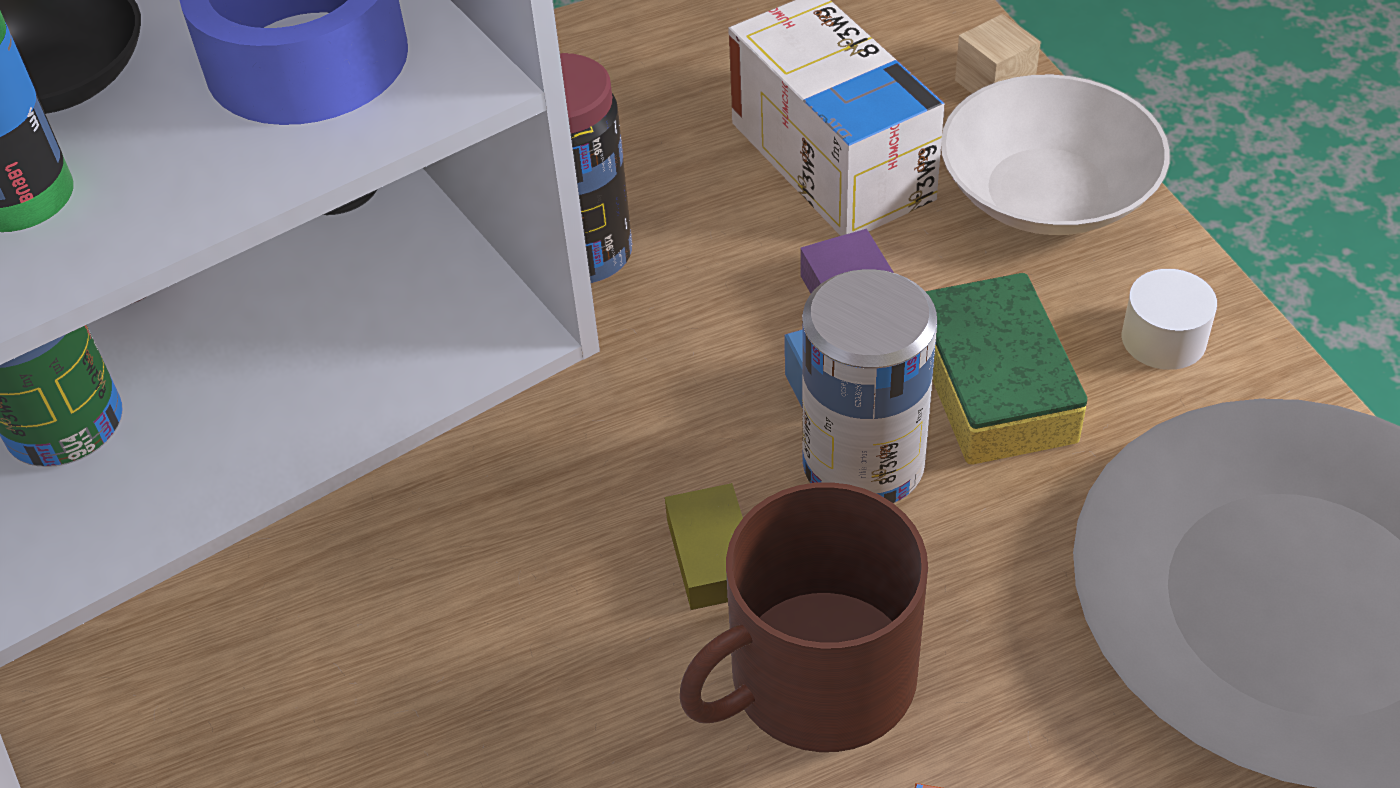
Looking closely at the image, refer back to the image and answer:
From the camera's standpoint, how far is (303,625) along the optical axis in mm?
880

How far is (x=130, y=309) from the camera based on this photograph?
1.019 meters

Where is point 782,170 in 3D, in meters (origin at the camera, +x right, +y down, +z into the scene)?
(0.052, -0.141, 1.082)

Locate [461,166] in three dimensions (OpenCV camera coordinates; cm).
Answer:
(-14.2, -13.5, 101.7)

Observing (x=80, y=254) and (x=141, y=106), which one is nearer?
(x=80, y=254)

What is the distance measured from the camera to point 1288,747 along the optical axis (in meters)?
0.795

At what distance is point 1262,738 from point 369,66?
1.745 ft

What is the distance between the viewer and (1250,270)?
2252mm

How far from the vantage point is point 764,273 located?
3.381ft

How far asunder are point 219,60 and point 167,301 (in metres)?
0.248

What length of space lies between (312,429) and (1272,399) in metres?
0.525

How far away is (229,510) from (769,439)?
11.60 inches

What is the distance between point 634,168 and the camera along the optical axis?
1.097 meters

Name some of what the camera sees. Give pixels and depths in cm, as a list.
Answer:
- block (703,540): 87.9 cm
- cube (995,54): 109.7 cm

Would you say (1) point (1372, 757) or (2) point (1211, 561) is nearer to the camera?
(1) point (1372, 757)

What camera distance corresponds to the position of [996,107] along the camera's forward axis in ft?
3.541

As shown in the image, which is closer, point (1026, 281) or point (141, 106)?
point (141, 106)

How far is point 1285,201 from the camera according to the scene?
91.88 inches
